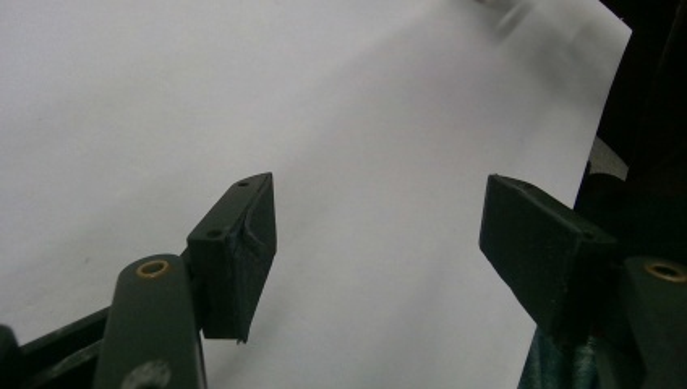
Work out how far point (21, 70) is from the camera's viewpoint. About 15.5 centimetres.
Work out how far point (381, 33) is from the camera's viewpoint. About 26.0 centimetres.
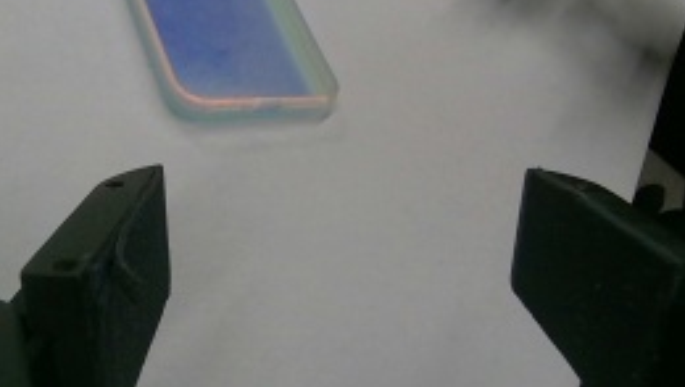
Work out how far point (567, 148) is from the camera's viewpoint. About 31.4 centimetres.
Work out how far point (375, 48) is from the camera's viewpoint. About 28.4 centimetres.
